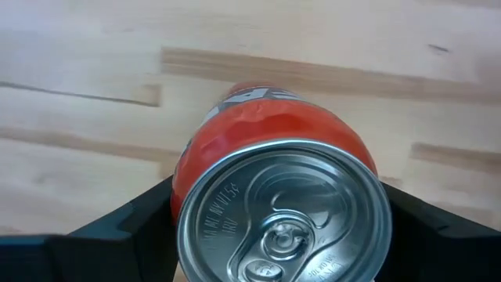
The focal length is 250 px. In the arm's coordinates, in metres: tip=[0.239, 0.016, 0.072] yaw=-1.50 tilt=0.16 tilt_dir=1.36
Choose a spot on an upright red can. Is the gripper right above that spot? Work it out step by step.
Upright red can: pixel (282, 215)
Going straight down, the gripper lands at: (271, 184)
Gap right in the image: about 0.005 m
Gap up in the image: about 0.013 m (as if seen from straight overhead; perspective puts the point's pixel below the landing spot)
Image right, in the arm's axes = (cos(yaw), sin(yaw)) = (cos(-1.50), sin(-1.50)) = (0.071, -0.997)
Image up, in the arm's axes = (-sin(yaw), cos(yaw)) = (0.997, 0.071)
Move = gap right * image right + gap up * image up = 0.005 * (0.071, -0.997) + 0.013 * (0.997, 0.071) = (0.013, -0.004) m
New position = tip + move = (0.239, 0.016) + (0.013, -0.004) = (0.252, 0.012) m
Distance to move = sqrt(0.013^2 + (-0.004)^2) = 0.014 m
Lined up (within 0.02 m)? 0.014 < 0.02, so yes
